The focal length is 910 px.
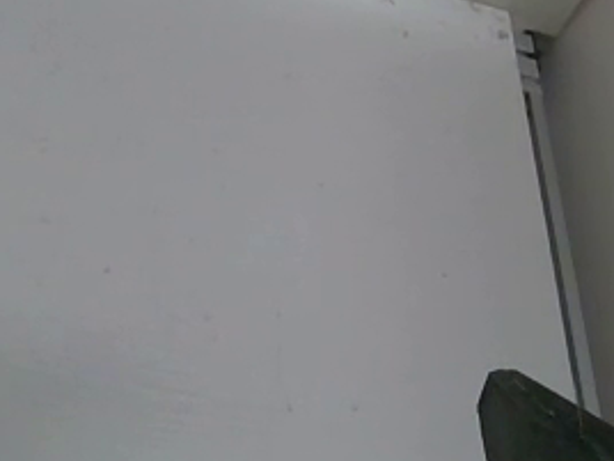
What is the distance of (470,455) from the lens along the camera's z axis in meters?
0.494

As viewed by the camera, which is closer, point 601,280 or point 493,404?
point 493,404

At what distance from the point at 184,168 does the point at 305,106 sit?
10.6cm

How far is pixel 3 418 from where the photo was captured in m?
0.421

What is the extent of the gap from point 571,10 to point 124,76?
375mm

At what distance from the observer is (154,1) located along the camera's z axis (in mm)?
620

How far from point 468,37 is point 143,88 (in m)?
0.271

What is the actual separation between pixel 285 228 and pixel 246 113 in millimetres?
90

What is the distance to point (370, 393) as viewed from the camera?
0.496 m

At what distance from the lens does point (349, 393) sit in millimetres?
492

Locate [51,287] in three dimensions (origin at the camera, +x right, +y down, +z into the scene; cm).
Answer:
(-13.5, 3.0, 47.0)

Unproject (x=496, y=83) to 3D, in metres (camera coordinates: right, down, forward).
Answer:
(0.139, -0.108, 0.687)

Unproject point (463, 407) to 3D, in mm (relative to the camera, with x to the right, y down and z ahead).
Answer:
(88, 100, 511)

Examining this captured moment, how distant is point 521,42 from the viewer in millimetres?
748

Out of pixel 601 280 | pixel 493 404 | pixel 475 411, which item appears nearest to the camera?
pixel 493 404

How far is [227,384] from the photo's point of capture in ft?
1.548

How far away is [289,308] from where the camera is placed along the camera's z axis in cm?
51.2

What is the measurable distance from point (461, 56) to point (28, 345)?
0.401 m

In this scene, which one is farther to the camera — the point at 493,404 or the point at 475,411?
the point at 475,411

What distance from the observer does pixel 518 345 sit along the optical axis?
550mm

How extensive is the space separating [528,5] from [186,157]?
13.34 inches

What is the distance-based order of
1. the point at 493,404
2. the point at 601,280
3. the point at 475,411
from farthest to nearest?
the point at 601,280 > the point at 475,411 > the point at 493,404
